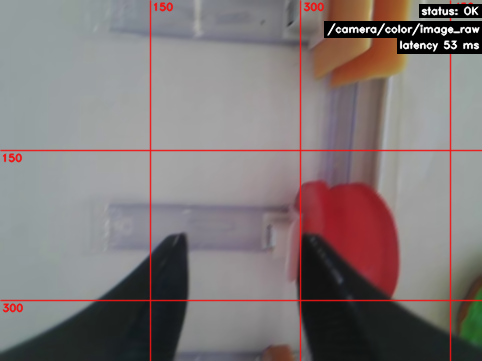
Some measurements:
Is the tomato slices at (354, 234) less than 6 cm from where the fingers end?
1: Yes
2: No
2

